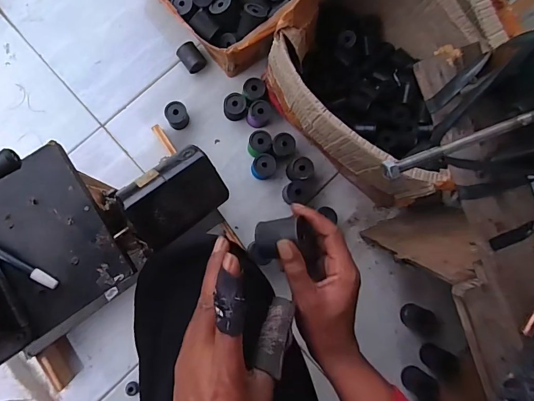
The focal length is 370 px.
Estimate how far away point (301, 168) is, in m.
0.690
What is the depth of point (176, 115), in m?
0.709
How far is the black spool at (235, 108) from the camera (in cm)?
73.5
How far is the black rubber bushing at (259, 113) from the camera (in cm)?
73.0
